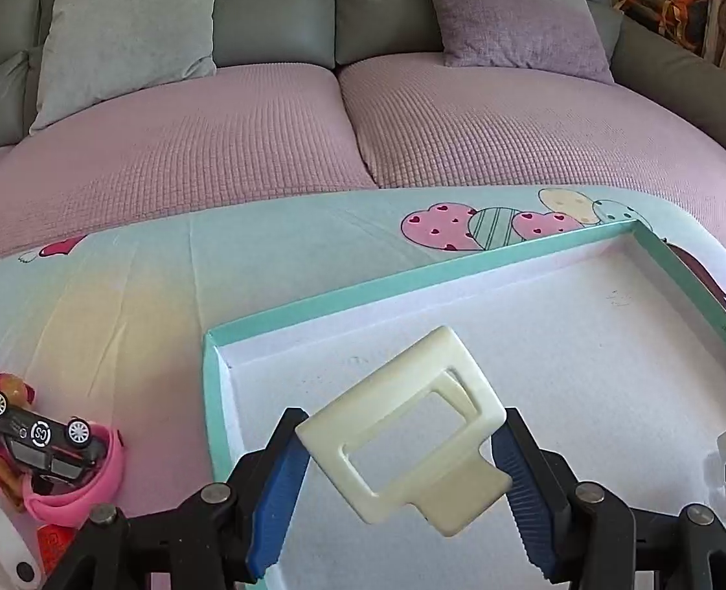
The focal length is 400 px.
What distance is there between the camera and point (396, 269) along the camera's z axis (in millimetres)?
243

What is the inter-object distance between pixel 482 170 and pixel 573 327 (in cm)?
23.2

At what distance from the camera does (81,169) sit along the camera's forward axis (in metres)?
0.381

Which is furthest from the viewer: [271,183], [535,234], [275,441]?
[271,183]

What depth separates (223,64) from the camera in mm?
658

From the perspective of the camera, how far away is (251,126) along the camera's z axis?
0.427m

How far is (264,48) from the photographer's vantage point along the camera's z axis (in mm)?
676

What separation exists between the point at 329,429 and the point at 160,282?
0.651 feet

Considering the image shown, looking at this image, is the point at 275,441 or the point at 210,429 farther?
the point at 210,429

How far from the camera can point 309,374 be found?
0.192 metres

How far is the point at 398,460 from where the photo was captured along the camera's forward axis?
162 mm

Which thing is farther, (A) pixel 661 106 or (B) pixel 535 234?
(A) pixel 661 106

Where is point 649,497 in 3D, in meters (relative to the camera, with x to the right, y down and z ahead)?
(0.135, 0.096, 0.135)

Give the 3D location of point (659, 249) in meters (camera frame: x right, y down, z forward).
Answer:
(0.205, -0.035, 0.220)

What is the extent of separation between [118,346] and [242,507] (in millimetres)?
181

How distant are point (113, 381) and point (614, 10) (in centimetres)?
131.4

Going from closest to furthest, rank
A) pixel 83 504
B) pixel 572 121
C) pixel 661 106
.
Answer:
pixel 83 504
pixel 572 121
pixel 661 106

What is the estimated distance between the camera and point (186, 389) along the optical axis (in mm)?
190

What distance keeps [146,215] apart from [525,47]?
69.6 centimetres

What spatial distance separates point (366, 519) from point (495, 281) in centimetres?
16.8

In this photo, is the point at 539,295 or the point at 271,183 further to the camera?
the point at 271,183

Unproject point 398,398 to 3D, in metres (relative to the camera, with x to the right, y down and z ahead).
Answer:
(0.009, 0.027, 0.100)

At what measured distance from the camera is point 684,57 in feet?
2.009
